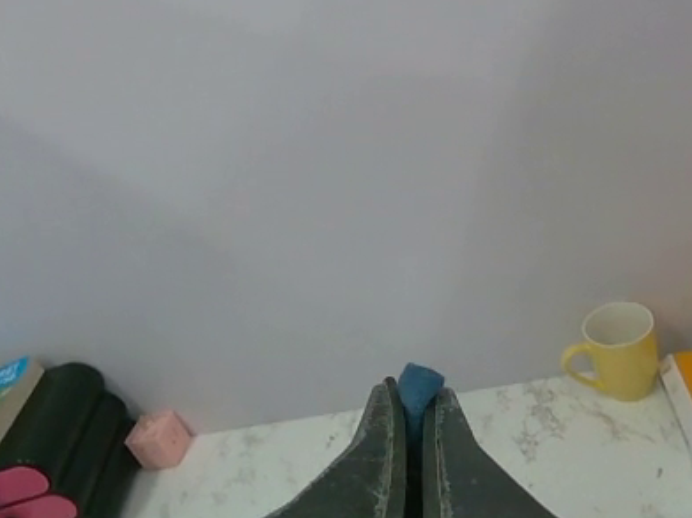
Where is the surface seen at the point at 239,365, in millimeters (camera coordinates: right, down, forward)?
(-145, 149, 977)

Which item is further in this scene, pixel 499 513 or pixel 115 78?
pixel 115 78

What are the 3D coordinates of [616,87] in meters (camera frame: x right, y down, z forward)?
(0.266, -0.169, 0.663)

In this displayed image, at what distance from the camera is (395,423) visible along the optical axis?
4.55 inches

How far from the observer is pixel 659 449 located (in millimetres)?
723

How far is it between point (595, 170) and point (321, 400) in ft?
1.64

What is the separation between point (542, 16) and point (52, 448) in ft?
2.53

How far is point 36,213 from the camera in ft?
2.94

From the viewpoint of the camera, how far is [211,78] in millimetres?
748

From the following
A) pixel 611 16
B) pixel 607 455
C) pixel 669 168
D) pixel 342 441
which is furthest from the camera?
pixel 342 441

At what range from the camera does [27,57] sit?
0.78 metres

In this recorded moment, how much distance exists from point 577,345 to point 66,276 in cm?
65.7

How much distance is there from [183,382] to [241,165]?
0.38 m

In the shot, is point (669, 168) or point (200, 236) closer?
point (669, 168)

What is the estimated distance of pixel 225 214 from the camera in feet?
2.76

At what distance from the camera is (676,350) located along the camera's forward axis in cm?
81.8

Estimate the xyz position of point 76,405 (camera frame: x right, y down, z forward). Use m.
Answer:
(-0.364, 0.202, 0.977)

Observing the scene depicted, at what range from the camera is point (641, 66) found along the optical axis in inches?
25.44

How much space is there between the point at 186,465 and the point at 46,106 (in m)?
0.53

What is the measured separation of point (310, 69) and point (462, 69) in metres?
0.15

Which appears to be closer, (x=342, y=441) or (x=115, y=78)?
(x=115, y=78)

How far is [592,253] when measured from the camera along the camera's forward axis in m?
0.77

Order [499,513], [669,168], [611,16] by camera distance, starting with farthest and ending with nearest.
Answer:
[669,168], [611,16], [499,513]
